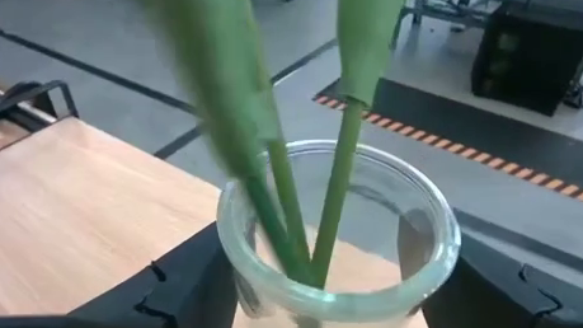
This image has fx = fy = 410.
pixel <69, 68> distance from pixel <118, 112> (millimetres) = 618
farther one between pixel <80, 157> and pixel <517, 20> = pixel <517, 20>
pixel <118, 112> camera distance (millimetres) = 2141
